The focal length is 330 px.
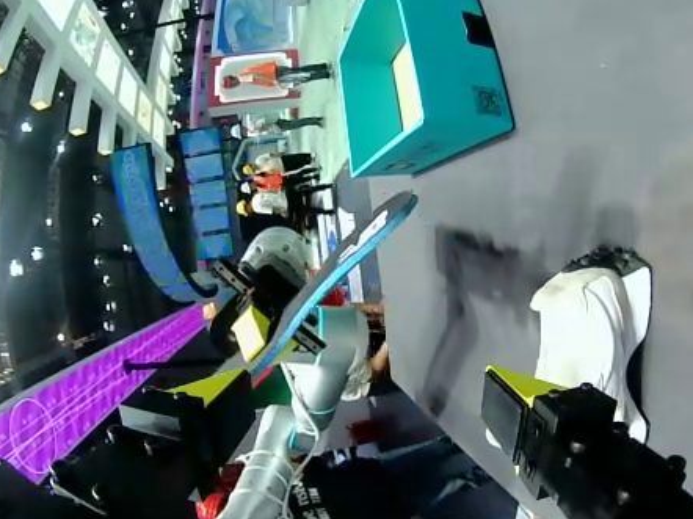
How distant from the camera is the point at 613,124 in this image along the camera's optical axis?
227 millimetres

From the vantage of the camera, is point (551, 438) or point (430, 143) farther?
point (430, 143)

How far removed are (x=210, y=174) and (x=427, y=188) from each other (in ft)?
25.533

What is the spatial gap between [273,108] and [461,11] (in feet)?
26.362

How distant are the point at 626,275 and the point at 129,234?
884.6 cm

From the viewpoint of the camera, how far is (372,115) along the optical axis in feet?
2.313

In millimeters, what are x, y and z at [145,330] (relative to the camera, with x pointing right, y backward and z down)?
(-5233, -7353, 1823)

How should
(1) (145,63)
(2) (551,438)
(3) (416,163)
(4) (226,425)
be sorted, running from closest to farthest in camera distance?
1. (2) (551,438)
2. (4) (226,425)
3. (3) (416,163)
4. (1) (145,63)

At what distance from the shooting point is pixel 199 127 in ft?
24.106

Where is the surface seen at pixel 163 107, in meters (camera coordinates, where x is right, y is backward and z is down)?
(-4.947, -7.264, -4.004)

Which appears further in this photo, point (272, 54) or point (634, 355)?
point (272, 54)

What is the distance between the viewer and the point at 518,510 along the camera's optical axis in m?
0.700

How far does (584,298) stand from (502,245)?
247 mm

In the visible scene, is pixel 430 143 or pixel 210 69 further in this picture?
pixel 210 69

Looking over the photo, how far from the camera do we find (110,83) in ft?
17.842

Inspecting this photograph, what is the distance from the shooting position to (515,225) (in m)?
0.417

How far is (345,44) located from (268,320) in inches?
24.58

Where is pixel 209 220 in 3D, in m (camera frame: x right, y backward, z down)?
(-3.310, -7.510, -0.930)

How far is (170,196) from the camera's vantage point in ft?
23.610

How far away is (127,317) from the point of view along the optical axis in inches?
276.65

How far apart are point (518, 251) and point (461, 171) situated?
183mm

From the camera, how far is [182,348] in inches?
292.05

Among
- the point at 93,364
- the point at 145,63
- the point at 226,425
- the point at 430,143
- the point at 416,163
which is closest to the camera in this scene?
the point at 226,425
